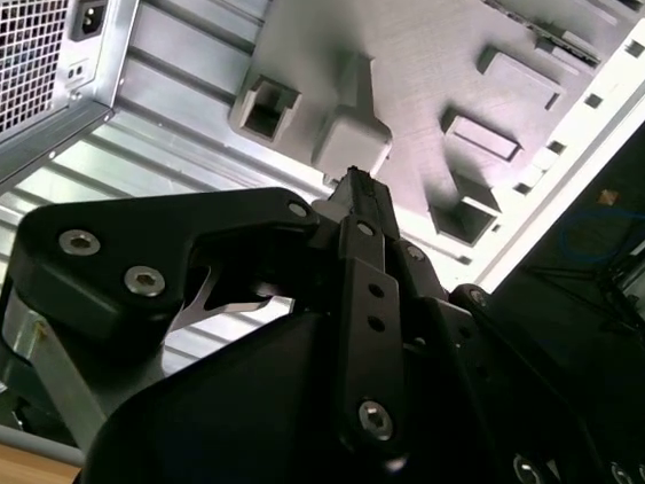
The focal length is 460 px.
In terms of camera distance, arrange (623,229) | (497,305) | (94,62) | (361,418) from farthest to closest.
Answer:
(623,229) → (94,62) → (497,305) → (361,418)

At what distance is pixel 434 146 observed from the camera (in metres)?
0.333

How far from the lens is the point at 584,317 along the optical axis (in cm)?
140.5

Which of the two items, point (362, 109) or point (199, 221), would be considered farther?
point (362, 109)

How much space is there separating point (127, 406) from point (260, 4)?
0.964ft

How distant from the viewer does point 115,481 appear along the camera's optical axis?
0.052 m

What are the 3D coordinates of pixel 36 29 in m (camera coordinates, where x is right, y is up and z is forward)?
(-0.145, 0.107, 0.225)

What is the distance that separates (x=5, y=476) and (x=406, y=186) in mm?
947

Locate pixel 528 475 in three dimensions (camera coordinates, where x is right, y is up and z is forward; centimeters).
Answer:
(3.1, -3.5, 6.8)

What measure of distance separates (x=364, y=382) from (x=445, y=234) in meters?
0.275

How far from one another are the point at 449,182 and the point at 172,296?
0.999 feet

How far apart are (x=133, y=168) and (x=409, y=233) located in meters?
0.233

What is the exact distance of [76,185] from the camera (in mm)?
378

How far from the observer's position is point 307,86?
1.035ft

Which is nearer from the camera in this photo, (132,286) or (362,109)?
(132,286)

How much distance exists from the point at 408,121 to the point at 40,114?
0.236 meters

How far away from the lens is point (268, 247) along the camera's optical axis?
0.113 metres

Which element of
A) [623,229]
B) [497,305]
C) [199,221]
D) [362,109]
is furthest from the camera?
[623,229]

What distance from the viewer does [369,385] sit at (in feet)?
0.238

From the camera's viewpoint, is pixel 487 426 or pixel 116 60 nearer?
pixel 487 426

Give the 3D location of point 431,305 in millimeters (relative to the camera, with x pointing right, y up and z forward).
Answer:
(25, -14, 103)

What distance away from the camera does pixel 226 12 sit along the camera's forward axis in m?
0.298

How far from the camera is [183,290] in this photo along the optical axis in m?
0.080
